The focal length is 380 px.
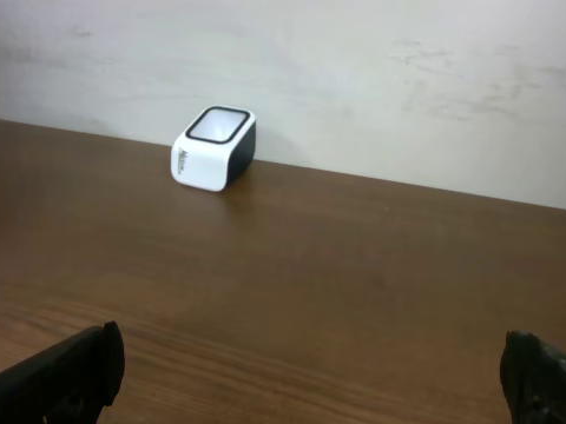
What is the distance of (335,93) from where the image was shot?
573mm

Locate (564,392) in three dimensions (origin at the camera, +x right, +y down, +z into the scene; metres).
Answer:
(0.054, 0.034, 0.069)

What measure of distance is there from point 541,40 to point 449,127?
0.151m

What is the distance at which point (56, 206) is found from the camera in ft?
1.609

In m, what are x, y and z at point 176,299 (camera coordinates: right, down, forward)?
(-0.097, 0.080, 0.355)

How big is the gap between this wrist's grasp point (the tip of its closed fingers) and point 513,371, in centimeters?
5.0

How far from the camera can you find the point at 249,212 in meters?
0.500

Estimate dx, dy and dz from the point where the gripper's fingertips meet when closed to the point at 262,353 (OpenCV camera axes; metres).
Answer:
(-0.021, 0.078, 0.211)

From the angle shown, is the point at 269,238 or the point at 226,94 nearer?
the point at 269,238

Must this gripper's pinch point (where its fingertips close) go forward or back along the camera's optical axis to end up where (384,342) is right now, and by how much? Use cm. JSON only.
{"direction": "forward", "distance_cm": 22.4}

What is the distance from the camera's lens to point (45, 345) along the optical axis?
12.02 inches

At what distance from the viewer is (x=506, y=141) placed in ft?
1.746

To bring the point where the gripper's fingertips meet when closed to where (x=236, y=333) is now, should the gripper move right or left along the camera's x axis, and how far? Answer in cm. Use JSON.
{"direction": "left", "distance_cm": 4.3}

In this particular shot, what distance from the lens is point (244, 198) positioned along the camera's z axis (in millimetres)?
533

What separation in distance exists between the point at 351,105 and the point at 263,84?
14.2 centimetres

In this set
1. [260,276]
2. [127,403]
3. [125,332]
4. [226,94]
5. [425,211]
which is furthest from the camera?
[226,94]

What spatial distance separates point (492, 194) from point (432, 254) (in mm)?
218

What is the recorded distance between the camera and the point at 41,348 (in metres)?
0.303

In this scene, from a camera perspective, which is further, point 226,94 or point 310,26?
point 226,94

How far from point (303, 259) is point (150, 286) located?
0.515 feet

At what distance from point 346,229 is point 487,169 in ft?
0.843

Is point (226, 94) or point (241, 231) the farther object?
point (226, 94)

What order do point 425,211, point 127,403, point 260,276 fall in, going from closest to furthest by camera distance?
point 127,403 → point 260,276 → point 425,211

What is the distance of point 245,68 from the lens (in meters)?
0.595

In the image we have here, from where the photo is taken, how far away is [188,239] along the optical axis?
1.443 feet

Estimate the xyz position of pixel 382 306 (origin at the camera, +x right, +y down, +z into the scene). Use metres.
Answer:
(0.094, 0.090, 0.357)

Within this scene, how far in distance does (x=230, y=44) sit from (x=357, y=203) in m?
0.309
